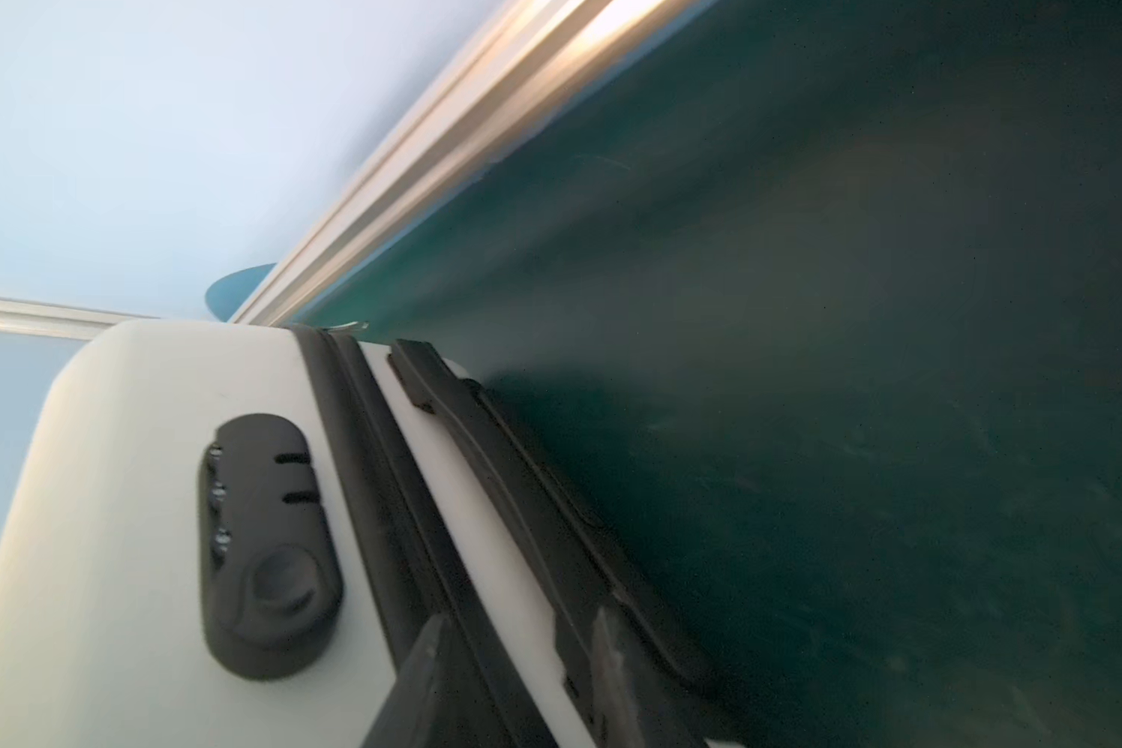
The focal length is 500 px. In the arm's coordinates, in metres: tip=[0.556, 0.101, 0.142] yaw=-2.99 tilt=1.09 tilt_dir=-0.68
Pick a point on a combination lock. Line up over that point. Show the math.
Combination lock: at (267, 552)
Where the gripper would land: (794, 581)
Error right in the image ≈ -0.070 m
Error up in the image ≈ 0.013 m
Image right, in the arm's axes = (cos(yaw), sin(yaw)) = (cos(-2.99), sin(-2.99)) = (-0.989, -0.151)
Image up, in the arm's axes = (-sin(yaw), cos(yaw)) = (0.151, -0.989)
Move = error right · image right + error up · image up = -0.070 · (-0.989, -0.151) + 0.013 · (0.151, -0.989) = (0.071, -0.002) m
Target = tip + move = (0.556, 0.101) + (0.071, -0.002) = (0.627, 0.099) m
Distance to move = √(0.071² + (-0.002)²) = 0.071 m
Lined up before the move (within 0.02 m)? 0.071 ≥ 0.02, so no
